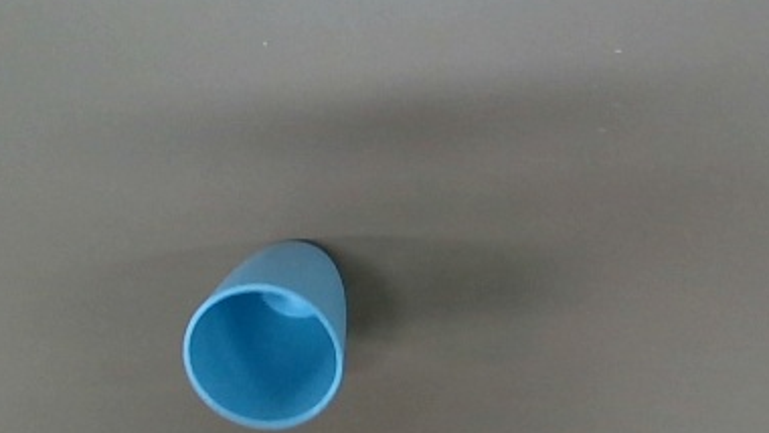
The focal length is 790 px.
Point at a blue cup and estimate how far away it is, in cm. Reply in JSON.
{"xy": [266, 338], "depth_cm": 46.7}
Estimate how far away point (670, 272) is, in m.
0.47
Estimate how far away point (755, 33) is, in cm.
41.7
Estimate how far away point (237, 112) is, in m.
0.43
